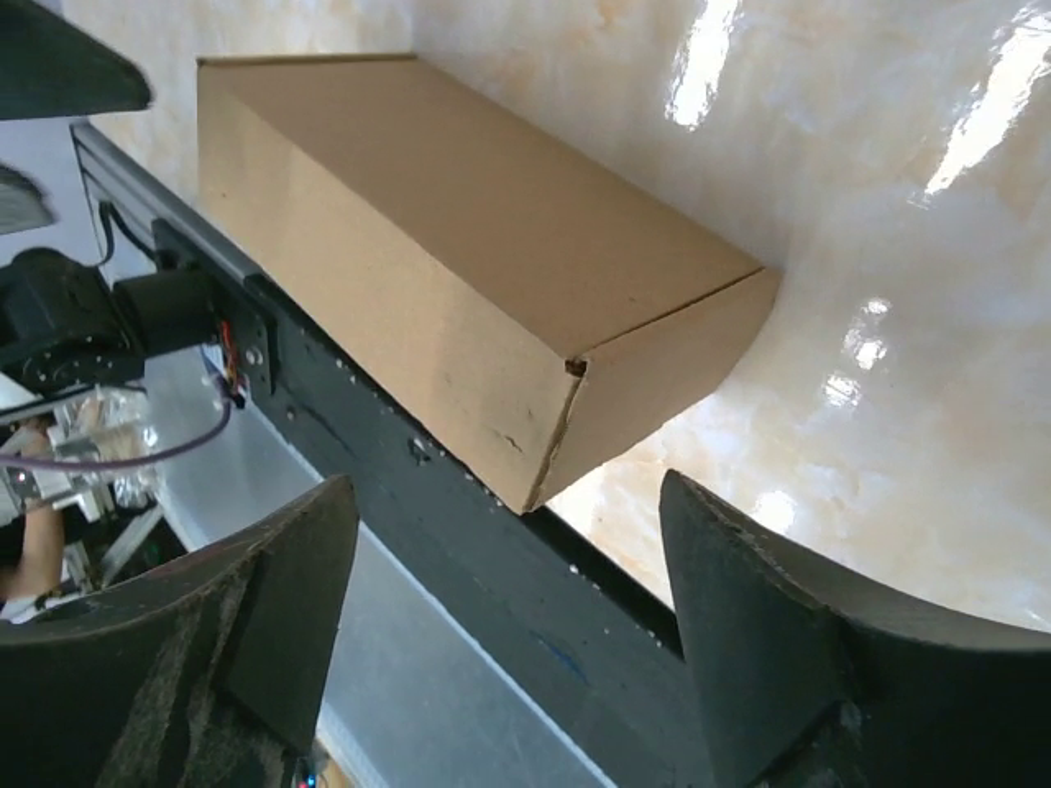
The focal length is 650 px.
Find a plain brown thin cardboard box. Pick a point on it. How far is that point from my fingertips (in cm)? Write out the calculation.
Where the fingertips would meet: pixel (509, 486), depth ≈ 14.9 cm
Plain brown thin cardboard box: pixel (537, 307), depth ≈ 15.1 cm
Ahead = object depth - fingertip depth = 15.1 - 14.9 = 0.2 cm
Right of the fingertips ≈ 0.7 cm
Down from the fingertips ≈ -4.2 cm
Total distance = sqrt(ahead^2 + right^2 + down^2) = sqrt(0.2^2 + 0.7^2 + (-4.2)^2) = 4.3 cm
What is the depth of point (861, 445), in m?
0.19
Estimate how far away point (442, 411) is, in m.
0.17
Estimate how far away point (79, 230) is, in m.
0.70
